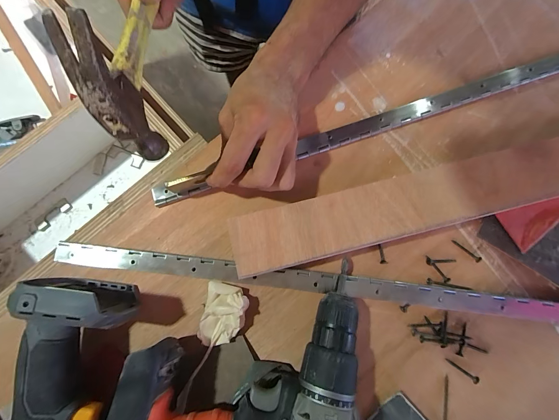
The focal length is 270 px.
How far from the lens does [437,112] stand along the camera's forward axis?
12.36 inches

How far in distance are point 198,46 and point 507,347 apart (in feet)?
2.389

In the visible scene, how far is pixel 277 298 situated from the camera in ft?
0.933

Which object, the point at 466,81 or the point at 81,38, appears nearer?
the point at 81,38

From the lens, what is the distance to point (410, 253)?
0.293 meters

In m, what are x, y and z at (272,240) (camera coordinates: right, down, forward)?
(-0.008, 0.031, 0.270)

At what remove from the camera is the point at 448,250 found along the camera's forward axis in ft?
0.959

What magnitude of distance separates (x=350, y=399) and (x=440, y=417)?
0.119 metres

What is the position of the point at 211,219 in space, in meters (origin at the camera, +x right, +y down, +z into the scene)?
(-0.074, 0.011, 0.294)

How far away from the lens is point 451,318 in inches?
11.01

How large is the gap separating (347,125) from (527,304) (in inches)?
10.46

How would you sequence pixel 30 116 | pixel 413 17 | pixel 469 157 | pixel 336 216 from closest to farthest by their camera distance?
pixel 336 216 → pixel 469 157 → pixel 413 17 → pixel 30 116

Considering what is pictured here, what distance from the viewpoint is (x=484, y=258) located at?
294 millimetres

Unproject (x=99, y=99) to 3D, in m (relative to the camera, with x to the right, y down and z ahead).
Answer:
(-0.113, -0.070, 0.169)

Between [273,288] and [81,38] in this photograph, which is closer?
[81,38]

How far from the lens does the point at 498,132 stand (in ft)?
1.004

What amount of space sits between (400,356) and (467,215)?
160 mm

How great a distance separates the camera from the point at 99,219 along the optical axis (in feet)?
0.966

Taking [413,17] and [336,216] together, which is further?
[413,17]

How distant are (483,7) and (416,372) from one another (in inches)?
17.43

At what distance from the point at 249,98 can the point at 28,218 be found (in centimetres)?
48.6

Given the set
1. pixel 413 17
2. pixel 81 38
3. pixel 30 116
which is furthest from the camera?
pixel 30 116

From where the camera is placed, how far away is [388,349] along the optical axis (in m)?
0.274
